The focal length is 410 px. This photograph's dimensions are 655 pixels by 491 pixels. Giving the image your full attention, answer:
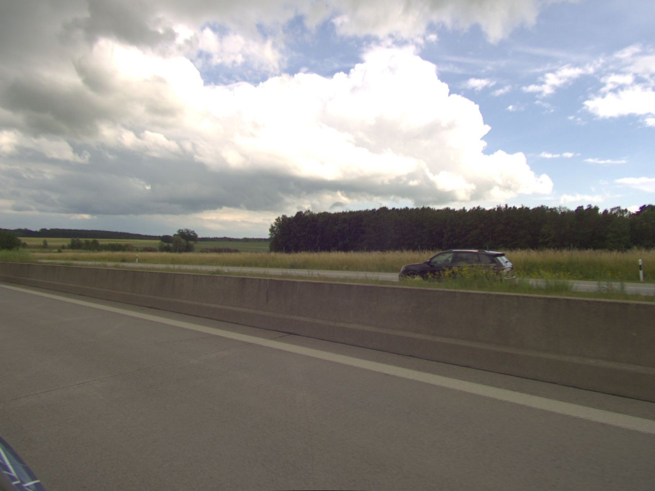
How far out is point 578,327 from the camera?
4.42 m

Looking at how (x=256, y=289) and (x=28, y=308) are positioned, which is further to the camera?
(x=28, y=308)

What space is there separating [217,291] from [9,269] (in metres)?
17.3

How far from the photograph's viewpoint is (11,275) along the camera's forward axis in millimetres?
19365

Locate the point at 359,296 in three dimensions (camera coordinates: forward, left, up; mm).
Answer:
(6237, -483, -757)

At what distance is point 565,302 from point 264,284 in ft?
16.4

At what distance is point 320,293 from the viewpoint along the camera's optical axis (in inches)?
266

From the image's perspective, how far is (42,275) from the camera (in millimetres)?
16385

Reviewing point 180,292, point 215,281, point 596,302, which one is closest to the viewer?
point 596,302

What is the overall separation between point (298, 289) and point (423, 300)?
2369mm

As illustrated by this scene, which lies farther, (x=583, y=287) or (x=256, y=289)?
(x=256, y=289)

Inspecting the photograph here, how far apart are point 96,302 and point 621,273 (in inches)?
479

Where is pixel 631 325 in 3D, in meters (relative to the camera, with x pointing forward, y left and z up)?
(4.10, -3.02, -0.78)

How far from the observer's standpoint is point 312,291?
6885 mm

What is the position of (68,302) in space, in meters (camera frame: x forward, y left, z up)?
(11.59, 7.40, -1.59)

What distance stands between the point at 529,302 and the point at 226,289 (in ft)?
18.9

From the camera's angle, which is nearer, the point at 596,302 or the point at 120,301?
the point at 596,302

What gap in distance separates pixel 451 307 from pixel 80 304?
34.1 ft

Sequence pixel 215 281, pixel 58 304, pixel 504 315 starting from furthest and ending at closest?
pixel 58 304, pixel 215 281, pixel 504 315

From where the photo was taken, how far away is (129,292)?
11.2 metres

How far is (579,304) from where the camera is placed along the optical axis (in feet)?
14.5

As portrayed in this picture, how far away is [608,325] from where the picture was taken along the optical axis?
420cm

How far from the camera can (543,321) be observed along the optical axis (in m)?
4.62
